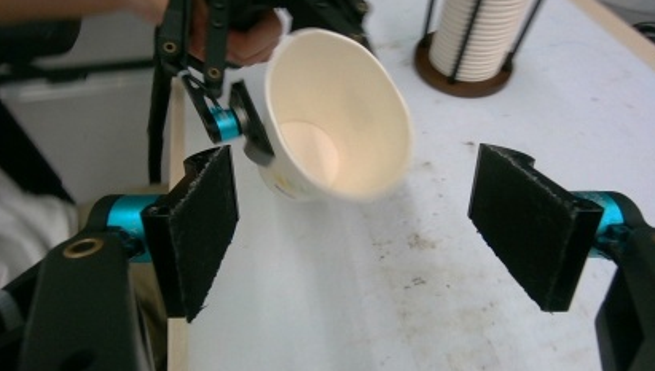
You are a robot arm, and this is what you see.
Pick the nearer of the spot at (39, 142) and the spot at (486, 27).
The spot at (486, 27)
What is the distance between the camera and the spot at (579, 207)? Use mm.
~72 mm
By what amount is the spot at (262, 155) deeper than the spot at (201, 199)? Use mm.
~92 mm
